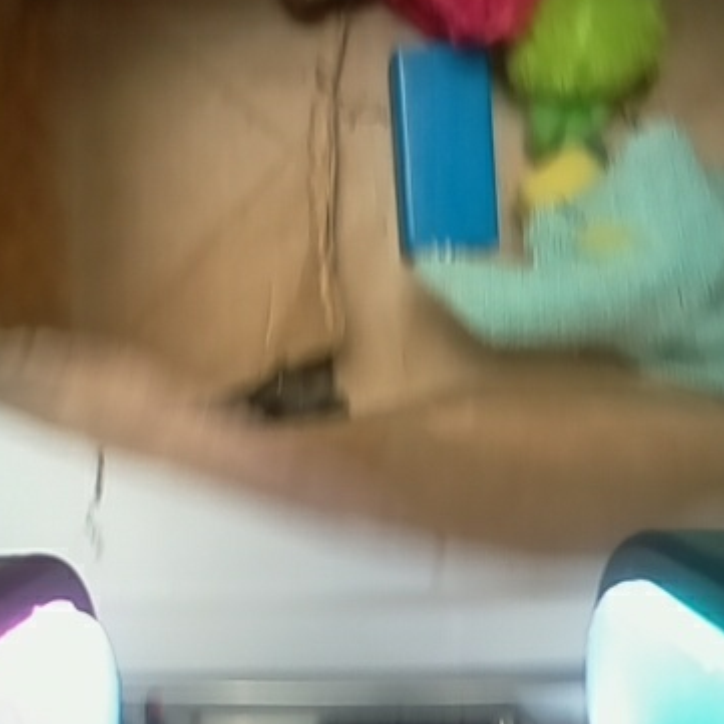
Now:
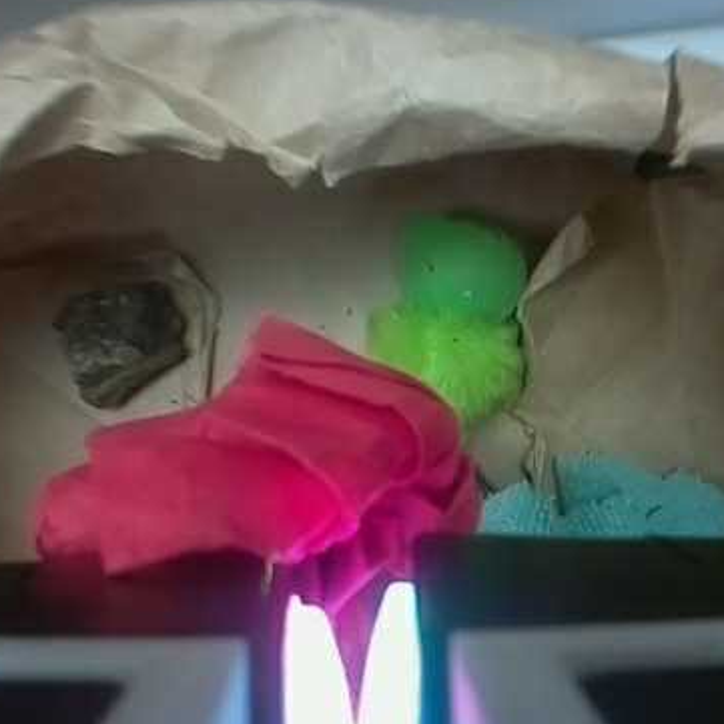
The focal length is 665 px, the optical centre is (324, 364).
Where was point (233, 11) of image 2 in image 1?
out of view
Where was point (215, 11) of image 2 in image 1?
out of view
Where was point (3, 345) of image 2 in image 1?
[149, 22]
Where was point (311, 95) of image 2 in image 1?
out of view
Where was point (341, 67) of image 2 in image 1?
out of view
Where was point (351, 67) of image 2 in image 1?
out of view
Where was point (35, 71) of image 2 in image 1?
out of view
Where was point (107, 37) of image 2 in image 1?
out of view
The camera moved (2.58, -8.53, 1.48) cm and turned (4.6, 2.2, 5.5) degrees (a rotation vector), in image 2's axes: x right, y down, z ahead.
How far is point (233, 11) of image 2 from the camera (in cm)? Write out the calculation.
Match in image 1: out of view, so can't triangulate
Depth by eye ≈ 11.5 cm
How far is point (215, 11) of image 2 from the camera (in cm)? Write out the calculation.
Match in image 1: out of view, so can't triangulate
Depth by eye ≈ 11.5 cm
